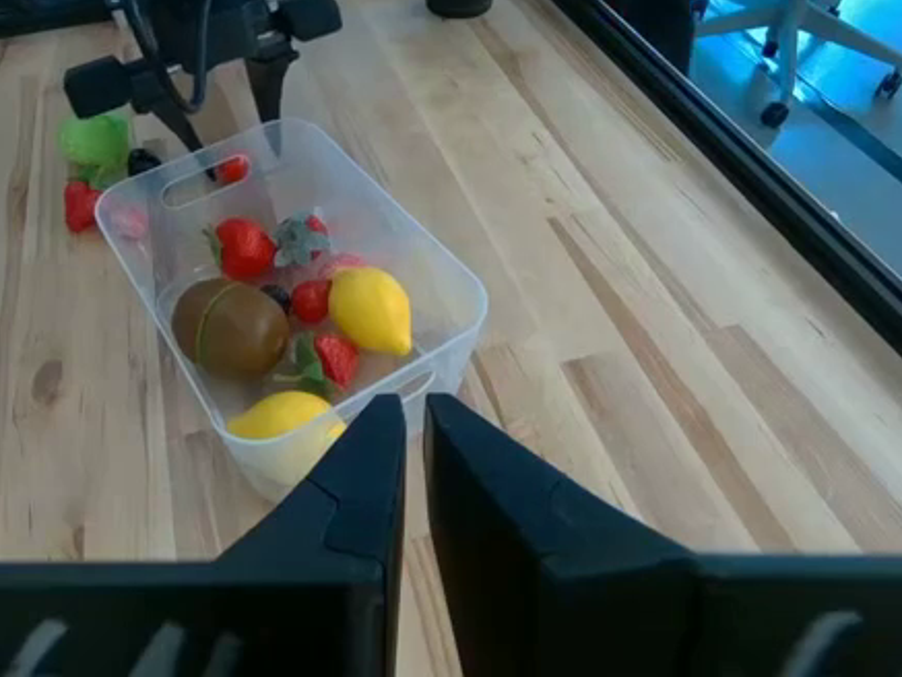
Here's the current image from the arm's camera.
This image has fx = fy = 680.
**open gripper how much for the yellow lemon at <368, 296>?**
4.1 cm

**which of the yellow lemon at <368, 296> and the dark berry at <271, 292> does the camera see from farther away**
the dark berry

